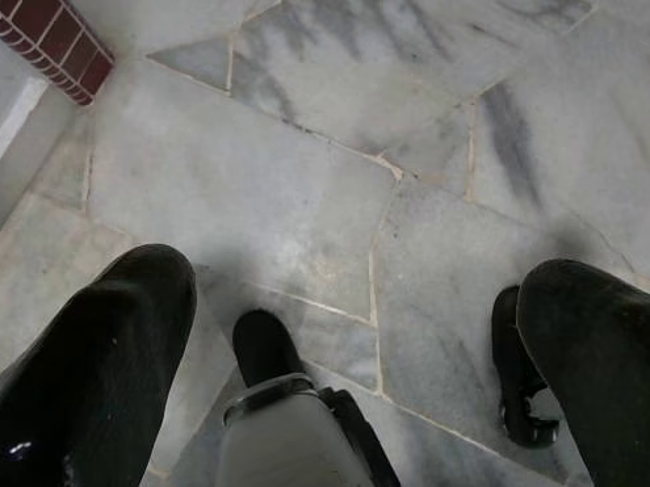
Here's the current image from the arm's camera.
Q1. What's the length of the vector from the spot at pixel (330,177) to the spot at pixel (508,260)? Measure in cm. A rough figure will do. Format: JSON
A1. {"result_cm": 25}

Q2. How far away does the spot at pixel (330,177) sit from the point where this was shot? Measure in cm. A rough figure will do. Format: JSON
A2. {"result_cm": 67}

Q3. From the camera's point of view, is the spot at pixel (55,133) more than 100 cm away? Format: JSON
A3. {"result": false}

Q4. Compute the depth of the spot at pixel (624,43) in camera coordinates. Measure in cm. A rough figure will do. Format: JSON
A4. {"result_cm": 71}

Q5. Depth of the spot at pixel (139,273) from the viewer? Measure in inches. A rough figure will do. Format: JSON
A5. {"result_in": 3}

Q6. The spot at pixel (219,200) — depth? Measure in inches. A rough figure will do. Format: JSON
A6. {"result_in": 26}

